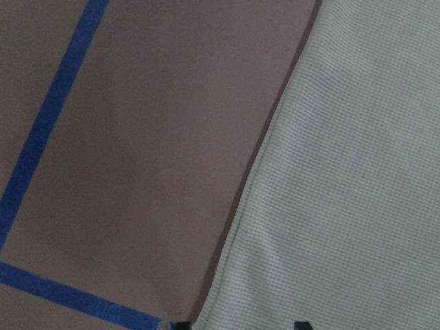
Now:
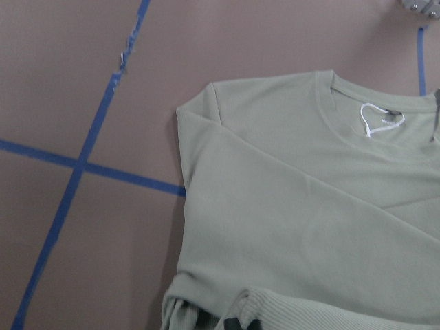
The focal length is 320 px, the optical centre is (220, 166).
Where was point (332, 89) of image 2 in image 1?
out of view
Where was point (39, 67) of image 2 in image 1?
out of view
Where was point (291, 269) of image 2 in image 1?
out of view
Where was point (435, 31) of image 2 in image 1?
out of view
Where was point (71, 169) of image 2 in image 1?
out of view
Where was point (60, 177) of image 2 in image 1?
out of view
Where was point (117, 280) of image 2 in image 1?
out of view
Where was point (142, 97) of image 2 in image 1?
out of view
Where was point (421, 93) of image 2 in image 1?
out of view
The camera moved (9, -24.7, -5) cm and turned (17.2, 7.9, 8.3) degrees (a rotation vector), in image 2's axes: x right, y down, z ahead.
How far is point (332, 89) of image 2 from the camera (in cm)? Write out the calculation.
Same point in image 1: out of view, so can't triangulate
Depth ≈ 41.5 cm
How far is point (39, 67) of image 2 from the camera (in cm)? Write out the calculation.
Same point in image 1: out of view, so can't triangulate
Depth ≈ 34.7 cm
